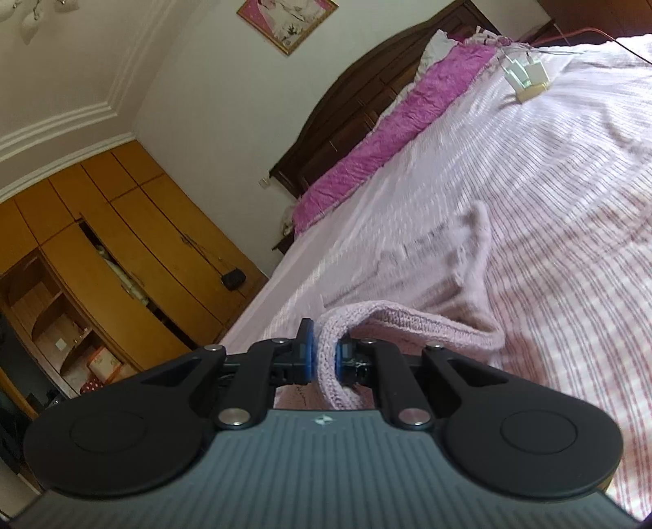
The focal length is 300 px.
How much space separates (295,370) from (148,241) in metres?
2.791

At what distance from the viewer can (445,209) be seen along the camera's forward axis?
18.81 inches

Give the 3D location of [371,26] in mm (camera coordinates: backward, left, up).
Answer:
(-1762, -341, 1681)

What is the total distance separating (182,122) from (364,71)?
1825mm

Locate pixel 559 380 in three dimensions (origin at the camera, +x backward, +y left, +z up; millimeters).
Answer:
(-123, -132, -71)

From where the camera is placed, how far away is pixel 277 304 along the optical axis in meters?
0.938

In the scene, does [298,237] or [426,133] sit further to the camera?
[298,237]

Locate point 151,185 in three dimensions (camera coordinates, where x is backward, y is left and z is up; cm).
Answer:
(-270.9, 177.8, 70.6)

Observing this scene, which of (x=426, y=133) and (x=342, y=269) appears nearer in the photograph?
(x=342, y=269)

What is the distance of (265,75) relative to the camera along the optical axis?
2.173 metres

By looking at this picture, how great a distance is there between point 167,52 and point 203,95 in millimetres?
693

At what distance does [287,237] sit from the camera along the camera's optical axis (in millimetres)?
2383

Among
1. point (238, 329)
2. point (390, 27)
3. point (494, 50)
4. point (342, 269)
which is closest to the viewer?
point (342, 269)

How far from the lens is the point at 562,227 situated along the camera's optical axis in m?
0.204

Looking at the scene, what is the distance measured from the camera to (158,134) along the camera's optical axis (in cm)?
272.3

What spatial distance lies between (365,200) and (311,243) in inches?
14.30

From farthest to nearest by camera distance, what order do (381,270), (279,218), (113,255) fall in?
(279,218), (113,255), (381,270)

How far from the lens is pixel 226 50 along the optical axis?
2.116 m

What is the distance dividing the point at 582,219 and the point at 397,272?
26.4cm

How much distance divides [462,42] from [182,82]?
2449mm

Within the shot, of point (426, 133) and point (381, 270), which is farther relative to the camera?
point (426, 133)

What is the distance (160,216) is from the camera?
103.47 inches

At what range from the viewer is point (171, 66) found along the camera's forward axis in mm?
2285
